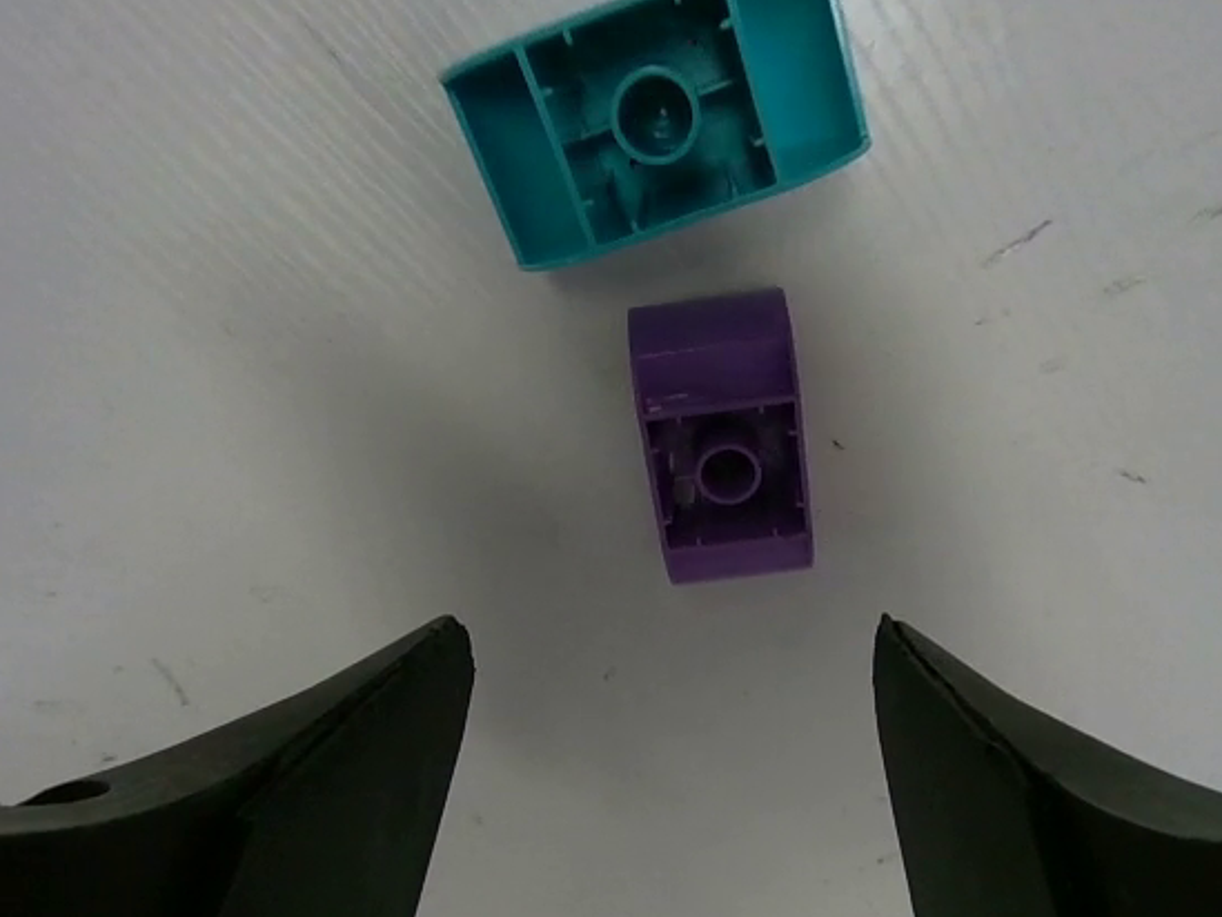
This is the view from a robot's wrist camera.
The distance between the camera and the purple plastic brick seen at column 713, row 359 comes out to 0.165 m.
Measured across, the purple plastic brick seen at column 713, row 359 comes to 0.031 m.
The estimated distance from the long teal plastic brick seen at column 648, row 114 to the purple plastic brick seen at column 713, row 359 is 0.047 m.
